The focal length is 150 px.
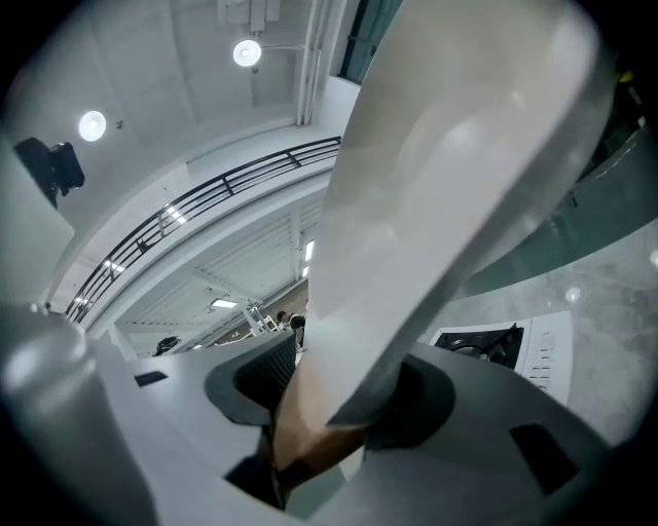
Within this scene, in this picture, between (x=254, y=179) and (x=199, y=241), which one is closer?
(x=199, y=241)

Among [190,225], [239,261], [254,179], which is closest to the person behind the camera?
[190,225]

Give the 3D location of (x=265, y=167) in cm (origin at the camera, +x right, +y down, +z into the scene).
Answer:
(-107.6, -150.0, 226.7)

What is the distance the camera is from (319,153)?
259.8cm

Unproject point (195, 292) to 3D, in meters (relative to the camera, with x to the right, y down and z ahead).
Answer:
(-2.539, 0.657, 2.350)

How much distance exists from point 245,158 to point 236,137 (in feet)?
2.594

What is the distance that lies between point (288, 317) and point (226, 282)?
156.7 centimetres

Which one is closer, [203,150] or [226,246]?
[226,246]

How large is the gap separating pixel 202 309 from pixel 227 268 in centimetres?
154.8

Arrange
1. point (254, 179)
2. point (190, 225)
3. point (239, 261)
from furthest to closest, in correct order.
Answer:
point (239, 261), point (254, 179), point (190, 225)

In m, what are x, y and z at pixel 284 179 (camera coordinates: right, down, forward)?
(-0.621, -1.063, 1.920)

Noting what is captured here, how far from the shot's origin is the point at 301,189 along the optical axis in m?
2.014

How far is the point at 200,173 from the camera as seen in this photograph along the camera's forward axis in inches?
83.61

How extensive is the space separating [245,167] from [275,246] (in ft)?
5.221

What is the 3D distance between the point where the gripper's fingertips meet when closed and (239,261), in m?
3.080

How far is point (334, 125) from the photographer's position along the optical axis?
9.024 feet

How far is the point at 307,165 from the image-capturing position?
2084mm

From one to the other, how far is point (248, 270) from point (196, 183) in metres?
2.013

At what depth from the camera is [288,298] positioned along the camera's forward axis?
5882mm

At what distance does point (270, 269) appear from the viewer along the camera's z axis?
392.8cm

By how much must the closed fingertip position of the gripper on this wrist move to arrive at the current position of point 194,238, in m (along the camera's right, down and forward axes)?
(-1.615, -0.278, 1.394)

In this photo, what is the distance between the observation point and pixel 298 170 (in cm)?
202.5

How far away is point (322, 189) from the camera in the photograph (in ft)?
6.928

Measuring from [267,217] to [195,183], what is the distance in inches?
69.37

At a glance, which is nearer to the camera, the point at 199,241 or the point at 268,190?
the point at 199,241
